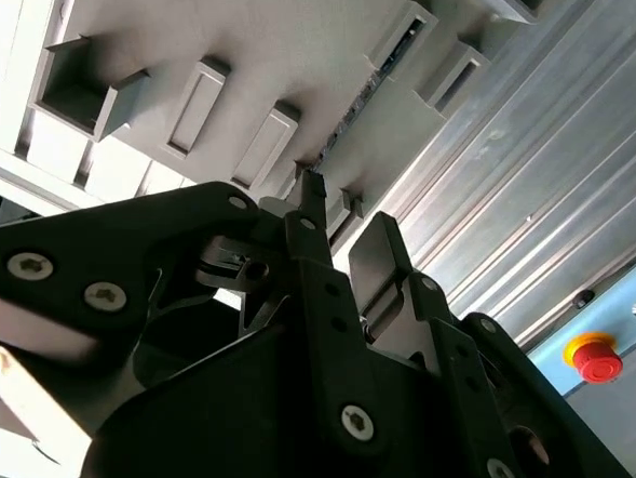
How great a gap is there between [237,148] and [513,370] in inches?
8.17

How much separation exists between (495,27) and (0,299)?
0.254m

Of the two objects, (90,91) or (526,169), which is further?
(526,169)

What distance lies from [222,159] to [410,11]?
13.7cm

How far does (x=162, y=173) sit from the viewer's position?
0.287 meters

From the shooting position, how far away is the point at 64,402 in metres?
0.062

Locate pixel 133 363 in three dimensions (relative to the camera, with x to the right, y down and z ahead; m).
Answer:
(-0.032, 0.022, 0.074)

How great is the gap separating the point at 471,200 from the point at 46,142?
0.285 metres

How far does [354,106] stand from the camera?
25.2cm

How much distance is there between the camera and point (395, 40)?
216mm

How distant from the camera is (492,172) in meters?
0.282

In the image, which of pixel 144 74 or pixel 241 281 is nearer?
pixel 241 281

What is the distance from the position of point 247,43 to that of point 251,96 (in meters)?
0.029

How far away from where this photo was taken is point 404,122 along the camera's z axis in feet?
0.852

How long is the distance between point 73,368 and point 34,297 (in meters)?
0.013

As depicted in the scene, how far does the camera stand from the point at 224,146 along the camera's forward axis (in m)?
0.267

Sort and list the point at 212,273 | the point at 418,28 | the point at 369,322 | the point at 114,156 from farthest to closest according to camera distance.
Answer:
the point at 114,156 → the point at 418,28 → the point at 369,322 → the point at 212,273

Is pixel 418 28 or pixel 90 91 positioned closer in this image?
pixel 418 28

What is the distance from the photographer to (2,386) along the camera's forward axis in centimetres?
6.8

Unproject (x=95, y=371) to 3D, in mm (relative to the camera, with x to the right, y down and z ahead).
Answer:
(-36, 21, 68)

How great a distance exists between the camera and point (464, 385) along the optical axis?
8.6 centimetres

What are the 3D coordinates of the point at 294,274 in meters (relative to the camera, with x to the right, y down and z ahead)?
(-0.005, 0.008, 0.097)

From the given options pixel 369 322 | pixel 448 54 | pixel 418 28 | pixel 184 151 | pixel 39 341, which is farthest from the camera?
pixel 184 151
